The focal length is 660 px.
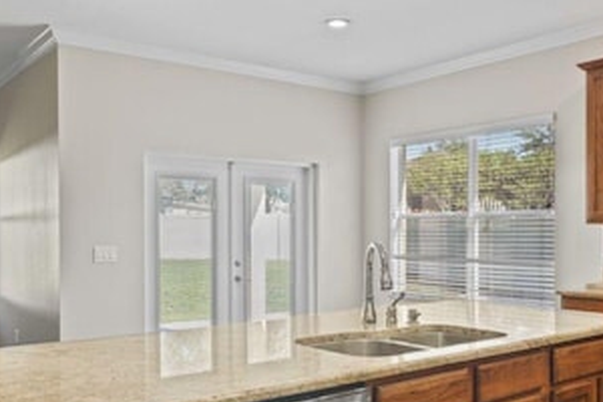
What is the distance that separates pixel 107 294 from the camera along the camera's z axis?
5.29 meters

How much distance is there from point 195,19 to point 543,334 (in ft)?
11.3

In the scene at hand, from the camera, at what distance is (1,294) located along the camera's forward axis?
6.68 m

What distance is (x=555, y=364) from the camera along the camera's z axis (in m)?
2.48

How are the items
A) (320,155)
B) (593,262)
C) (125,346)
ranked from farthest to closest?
(320,155) > (593,262) > (125,346)

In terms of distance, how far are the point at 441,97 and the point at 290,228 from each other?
1.92 m

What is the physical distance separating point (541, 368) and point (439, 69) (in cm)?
410

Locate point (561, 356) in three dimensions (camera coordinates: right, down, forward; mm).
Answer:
(1014, 607, 2503)

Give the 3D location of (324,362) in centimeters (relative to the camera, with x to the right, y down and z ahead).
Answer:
(7, 50, 201)

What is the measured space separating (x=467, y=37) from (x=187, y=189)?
2.67m

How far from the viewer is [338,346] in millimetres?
2562

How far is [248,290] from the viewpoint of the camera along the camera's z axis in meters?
6.25

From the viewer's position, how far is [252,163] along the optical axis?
6.29 metres

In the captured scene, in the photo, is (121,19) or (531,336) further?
(121,19)

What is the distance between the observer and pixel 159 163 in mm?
5746

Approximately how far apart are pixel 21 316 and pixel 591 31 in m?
5.25

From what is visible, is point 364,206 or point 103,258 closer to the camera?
point 103,258

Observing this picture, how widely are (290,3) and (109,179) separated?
6.60ft

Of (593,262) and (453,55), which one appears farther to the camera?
(453,55)

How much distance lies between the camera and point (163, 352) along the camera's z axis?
86.0 inches

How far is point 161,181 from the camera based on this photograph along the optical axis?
5774mm

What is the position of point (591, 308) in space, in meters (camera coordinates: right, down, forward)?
(1.87, 0.69, 4.15)

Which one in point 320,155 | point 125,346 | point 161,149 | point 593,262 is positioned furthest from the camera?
point 320,155
